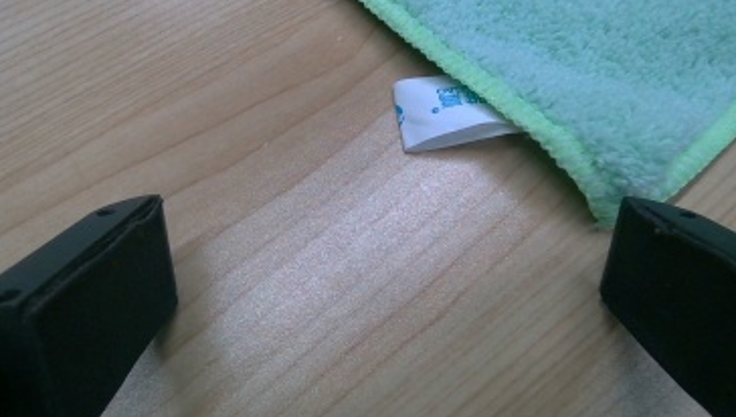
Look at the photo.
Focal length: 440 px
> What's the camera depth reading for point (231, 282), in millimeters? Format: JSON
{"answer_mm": 96}
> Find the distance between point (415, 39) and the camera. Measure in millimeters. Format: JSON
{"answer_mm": 117}
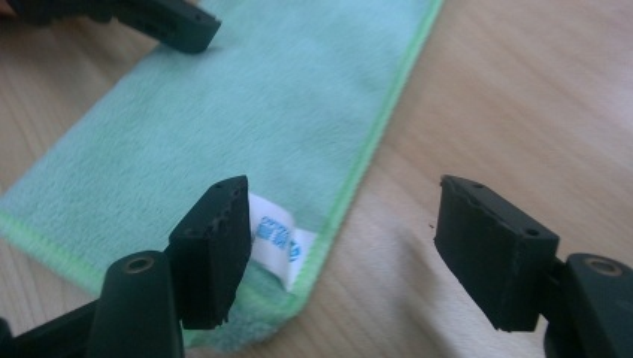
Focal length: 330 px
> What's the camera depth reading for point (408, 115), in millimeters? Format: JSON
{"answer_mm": 150}
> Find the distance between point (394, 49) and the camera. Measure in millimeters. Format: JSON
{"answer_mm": 161}
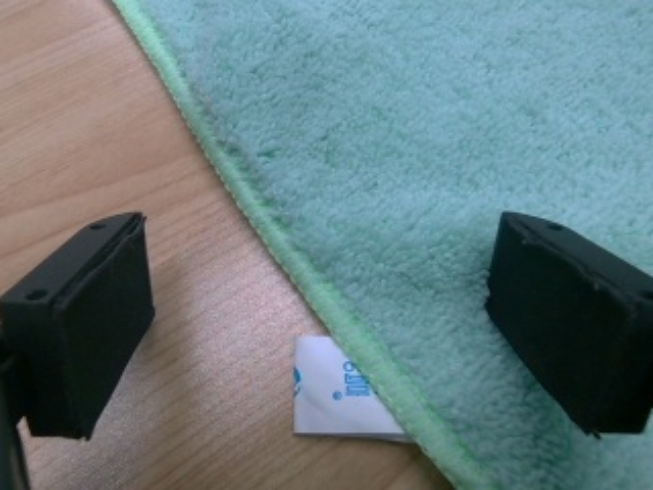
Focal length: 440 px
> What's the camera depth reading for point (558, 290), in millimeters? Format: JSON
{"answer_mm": 75}
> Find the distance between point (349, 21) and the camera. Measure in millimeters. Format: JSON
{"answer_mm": 124}
